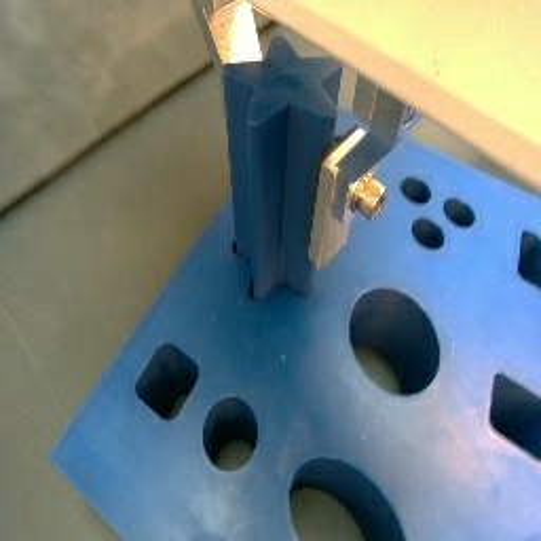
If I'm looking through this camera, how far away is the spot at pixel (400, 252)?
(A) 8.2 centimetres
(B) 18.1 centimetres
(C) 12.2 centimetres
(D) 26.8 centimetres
(B) 18.1 centimetres

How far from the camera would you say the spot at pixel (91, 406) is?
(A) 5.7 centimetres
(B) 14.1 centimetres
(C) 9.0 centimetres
(B) 14.1 centimetres

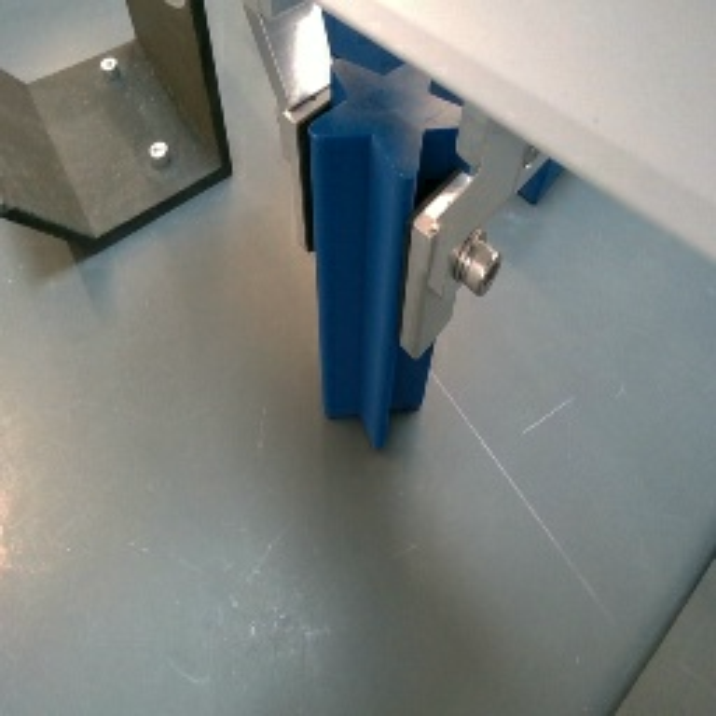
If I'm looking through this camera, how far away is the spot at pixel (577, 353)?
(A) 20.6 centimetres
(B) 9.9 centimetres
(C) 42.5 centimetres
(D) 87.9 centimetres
(A) 20.6 centimetres

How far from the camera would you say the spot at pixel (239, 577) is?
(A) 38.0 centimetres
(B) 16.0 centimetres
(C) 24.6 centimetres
(B) 16.0 centimetres

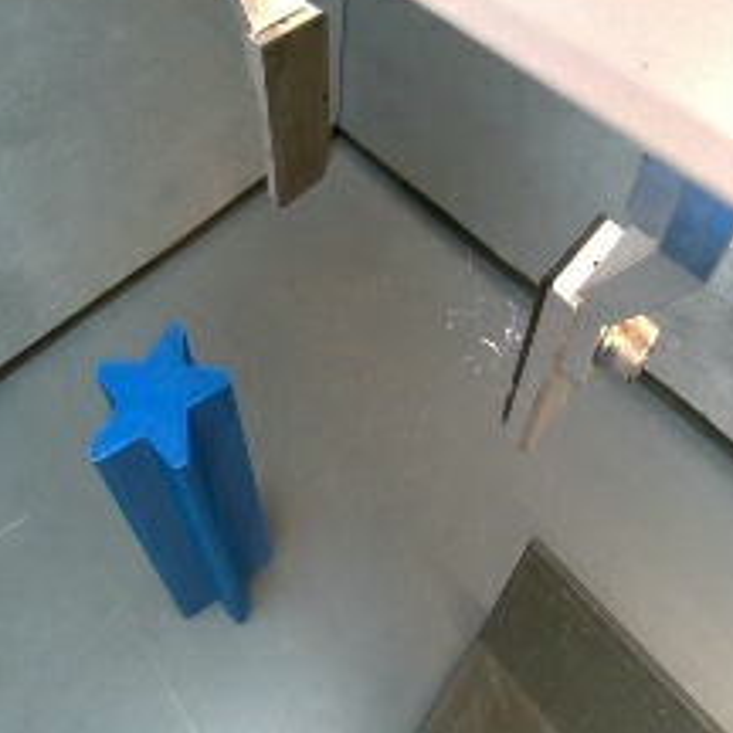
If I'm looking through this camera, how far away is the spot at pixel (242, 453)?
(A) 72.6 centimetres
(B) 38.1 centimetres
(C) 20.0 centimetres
(C) 20.0 centimetres

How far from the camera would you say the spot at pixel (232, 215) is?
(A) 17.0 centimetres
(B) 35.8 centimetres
(B) 35.8 centimetres

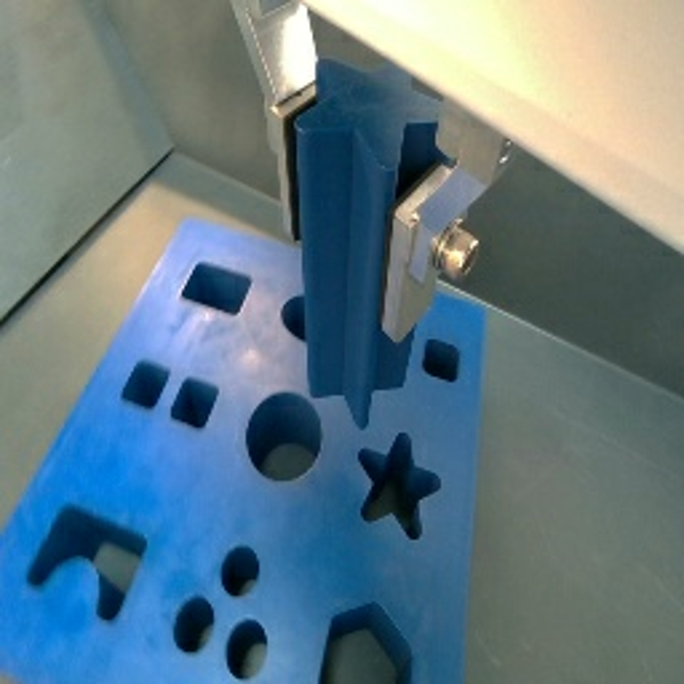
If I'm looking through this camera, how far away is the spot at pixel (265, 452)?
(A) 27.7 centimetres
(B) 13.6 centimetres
(A) 27.7 centimetres

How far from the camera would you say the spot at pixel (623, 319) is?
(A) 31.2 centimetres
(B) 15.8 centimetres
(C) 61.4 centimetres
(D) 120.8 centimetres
(A) 31.2 centimetres

